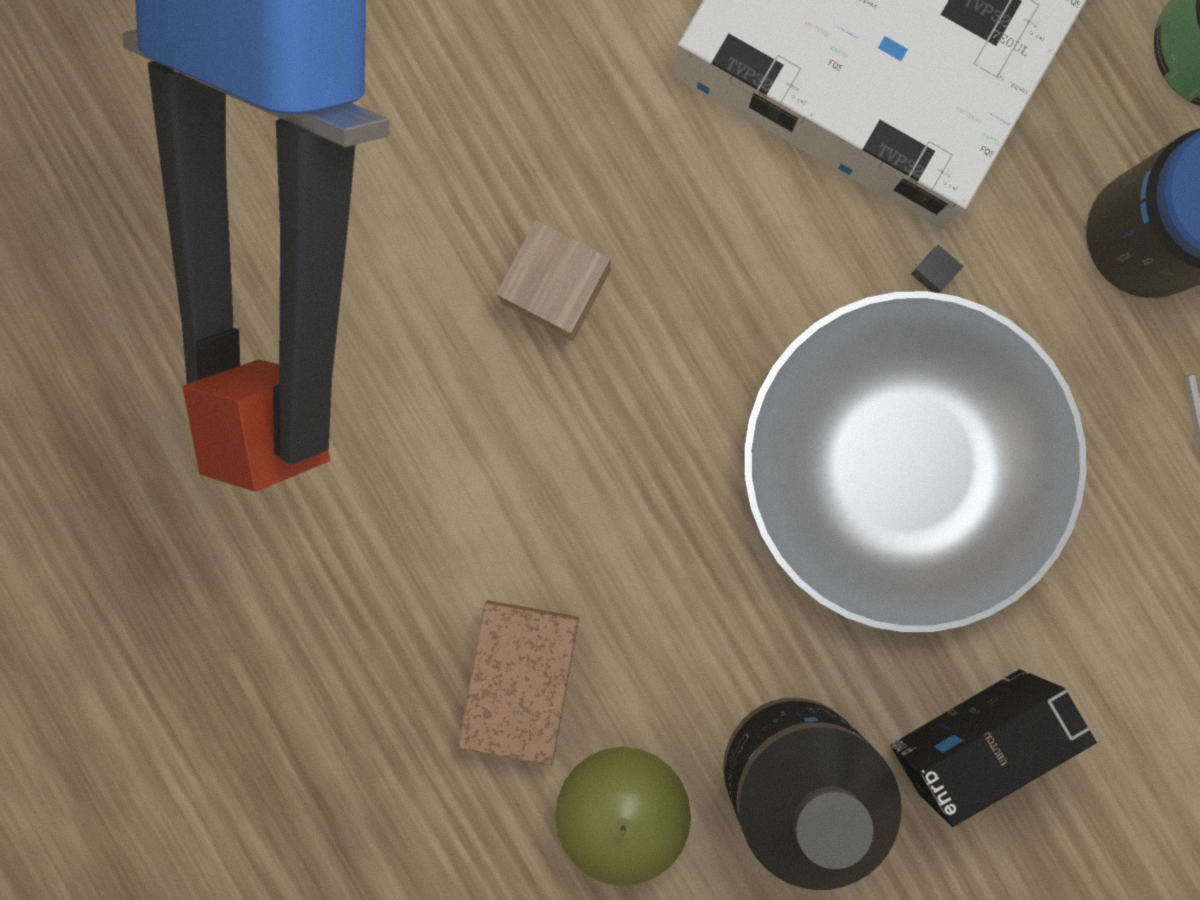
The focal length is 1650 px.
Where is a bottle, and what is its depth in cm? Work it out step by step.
Position in the image: (811, 794)
Endpoints: (738, 821), (886, 762)
Span in the image = √((886 − 738)² + (821 − 762)²) = 159 px
Physical span ≈ 6.7 cm
Depth = focal length × physical span / span in the image = 1650 × 6.7 / 159 = 69.5 cm
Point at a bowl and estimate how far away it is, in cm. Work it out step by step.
Position in the image: (915, 461)
Endpoints: (745, 462), (1085, 462)
Span in the image = 1085 − 745 = 340 px
Physical span ≈ 15.9 cm
Depth = focal length × physical span / span in the image = 1650 × 15.9 / 340 = 77.2 cm
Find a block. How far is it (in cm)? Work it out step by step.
Position in the image: (554, 280)
Endpoints: (533, 320), (575, 240)
Span in the image = √((575 − 533)² + (320 − 240)²) = 90 px
Physical span ≈ 4.3 cm
Depth = focal length × physical span / span in the image = 1650 × 4.3 / 90 = 78.8 cm
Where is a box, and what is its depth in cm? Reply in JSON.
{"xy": [992, 745], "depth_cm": 72.0}
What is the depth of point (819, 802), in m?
0.650
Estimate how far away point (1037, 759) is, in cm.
72.0
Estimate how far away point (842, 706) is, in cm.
80.4
